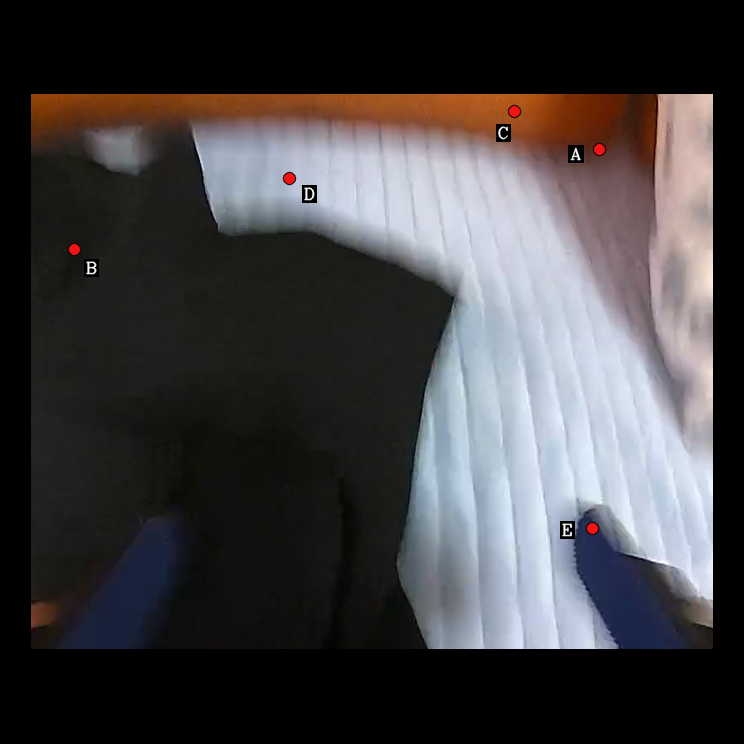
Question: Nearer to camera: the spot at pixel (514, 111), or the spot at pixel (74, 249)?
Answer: the spot at pixel (74, 249)

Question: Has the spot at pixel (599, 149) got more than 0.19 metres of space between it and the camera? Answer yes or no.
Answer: yes

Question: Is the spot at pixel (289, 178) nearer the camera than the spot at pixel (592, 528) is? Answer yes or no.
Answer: no

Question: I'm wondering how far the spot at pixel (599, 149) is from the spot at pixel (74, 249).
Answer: around 0.360 metres

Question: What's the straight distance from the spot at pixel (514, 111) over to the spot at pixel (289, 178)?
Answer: around 0.161 metres

